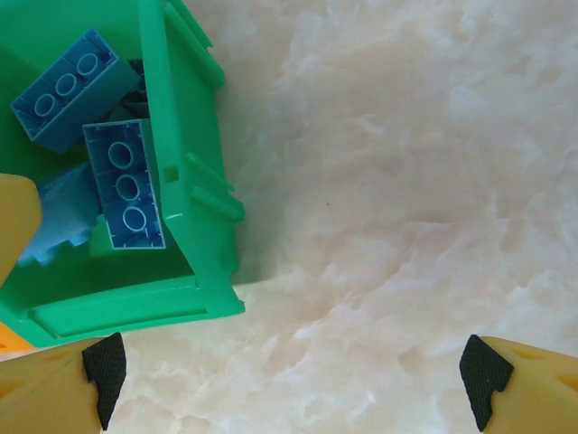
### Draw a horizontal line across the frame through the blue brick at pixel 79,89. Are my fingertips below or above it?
below

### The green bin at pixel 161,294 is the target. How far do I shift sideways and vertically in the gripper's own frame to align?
left: 6.0 cm, then down: 3.1 cm

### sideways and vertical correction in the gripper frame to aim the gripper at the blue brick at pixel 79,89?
left: 11.2 cm, then up: 5.4 cm

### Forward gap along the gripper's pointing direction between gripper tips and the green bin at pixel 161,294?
6.7 cm

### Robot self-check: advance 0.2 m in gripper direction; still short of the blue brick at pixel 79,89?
no

